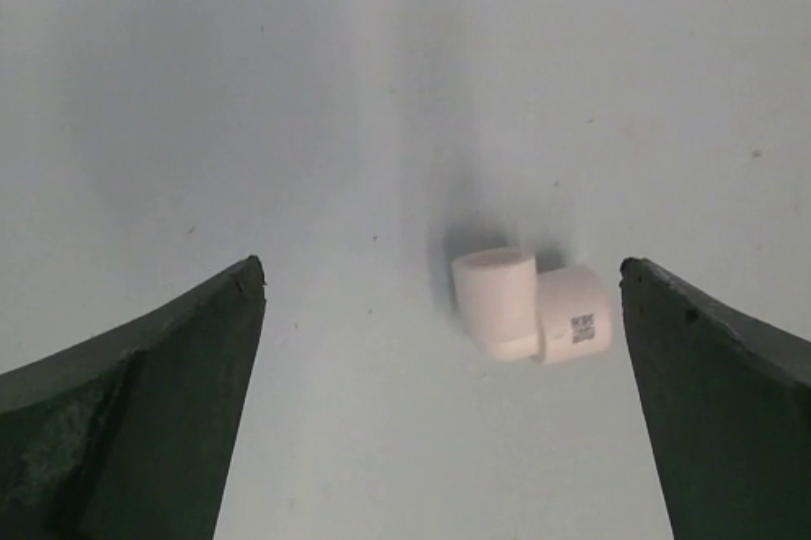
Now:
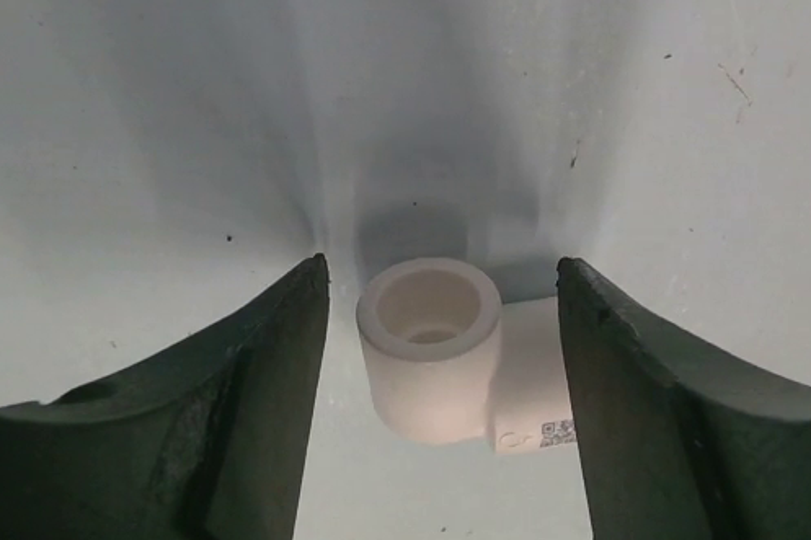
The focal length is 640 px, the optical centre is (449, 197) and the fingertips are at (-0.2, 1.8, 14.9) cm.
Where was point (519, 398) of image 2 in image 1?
[554, 303]
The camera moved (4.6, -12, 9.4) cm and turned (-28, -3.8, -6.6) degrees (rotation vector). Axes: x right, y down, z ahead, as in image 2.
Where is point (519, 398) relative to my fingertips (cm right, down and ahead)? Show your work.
Match in image 1: (554, 303)
Lens distortion: small
Without the rotation = (554, 303) rotated by (28, 3.8, 6.6) degrees = (609, -3)
Shift in y = -3 − 398 = -401 px
Pixels from centre = -3 − 197 = -200 px
Depth = (focal length × move down − pixels from centre × move ahead) ÷ shift = (640 × (-12) − (-200) × 9.4) ÷ (-401) = (-7680 − (-1880)) ÷ (-401) = -5800 ÷ (-401) = 14.5 cm
Right of the camera = (x − centre x) × depth ÷ focal length = (519 − 449) × 14.5 ÷ 640 = 1.6 cm
Down from the camera = (y − centre y) × depth ÷ focal length = (398 − 197) × 14.5 ÷ 640 = 4.6 cm
From the fingertips = (right, down, depth) − fingertips = (1.6, 4.6, 14.5) − (-0.2, 1.8, 14.9) = (1.8, 2.8, -0.4) cm
Is that point where the fingertips would close? maybe
